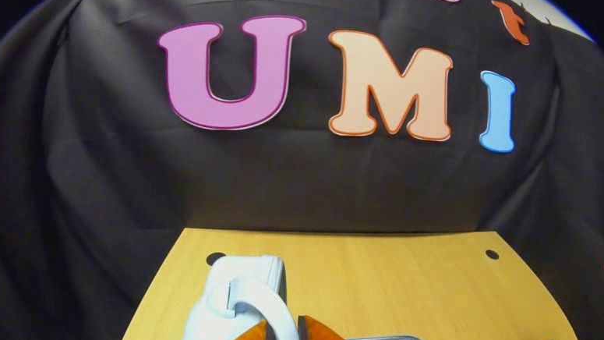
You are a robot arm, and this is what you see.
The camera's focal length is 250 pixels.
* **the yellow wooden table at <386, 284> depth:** 48.6 centimeters
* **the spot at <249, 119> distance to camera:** 52.9 centimeters
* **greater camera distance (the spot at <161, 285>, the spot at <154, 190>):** The spot at <154, 190>
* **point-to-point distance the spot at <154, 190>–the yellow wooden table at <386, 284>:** 64.9 centimeters
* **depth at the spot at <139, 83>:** 47.3 centimeters
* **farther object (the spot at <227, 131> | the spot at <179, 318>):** The spot at <227, 131>
